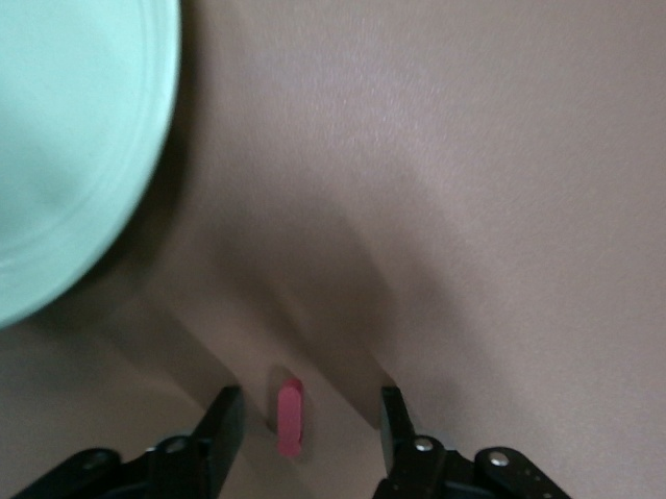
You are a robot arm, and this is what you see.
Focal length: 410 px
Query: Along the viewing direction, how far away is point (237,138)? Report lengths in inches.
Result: 5.3
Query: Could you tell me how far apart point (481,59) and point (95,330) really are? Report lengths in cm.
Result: 16.5
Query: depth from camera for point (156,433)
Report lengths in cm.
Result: 15.7
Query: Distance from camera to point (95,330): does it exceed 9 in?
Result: no
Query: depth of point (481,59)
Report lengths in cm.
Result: 13.0
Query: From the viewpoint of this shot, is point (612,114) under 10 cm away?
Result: no
